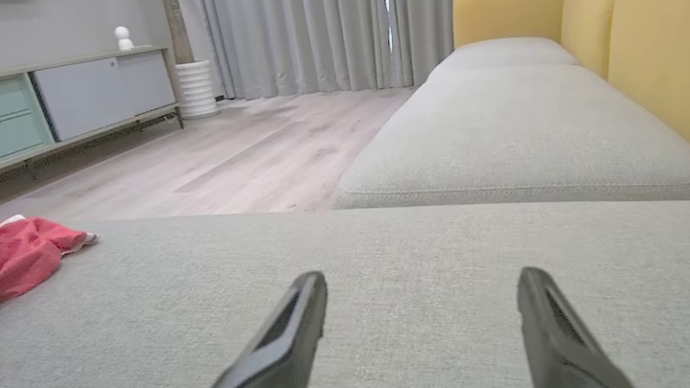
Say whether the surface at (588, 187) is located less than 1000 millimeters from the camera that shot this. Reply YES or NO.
YES
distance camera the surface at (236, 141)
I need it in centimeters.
Its depth is about 269.1 centimeters.
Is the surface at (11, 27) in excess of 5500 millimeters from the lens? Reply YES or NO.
NO
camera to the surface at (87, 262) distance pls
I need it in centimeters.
Depth: 45.1 centimeters.
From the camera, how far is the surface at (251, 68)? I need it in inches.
Depth: 163.3 inches.
